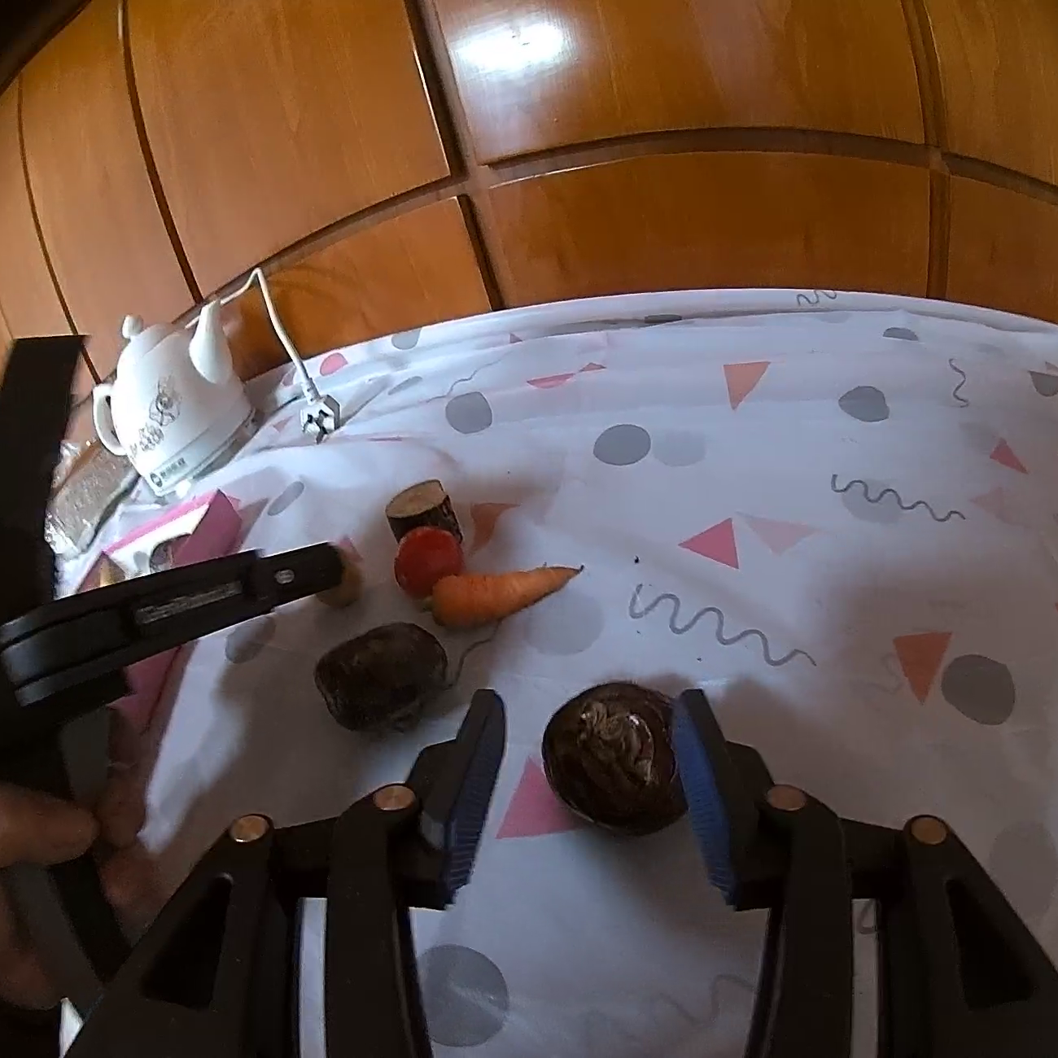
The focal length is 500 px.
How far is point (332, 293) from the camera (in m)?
0.40
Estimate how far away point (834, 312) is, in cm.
31.2
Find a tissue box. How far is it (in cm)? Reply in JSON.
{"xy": [212, 523], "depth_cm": 25.0}
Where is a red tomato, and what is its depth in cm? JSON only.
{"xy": [429, 553], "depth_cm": 19.4}
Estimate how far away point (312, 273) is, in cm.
37.8
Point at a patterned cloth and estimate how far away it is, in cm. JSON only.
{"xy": [940, 553], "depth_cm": 17.1}
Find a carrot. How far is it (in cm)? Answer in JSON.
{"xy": [465, 601], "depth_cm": 18.0}
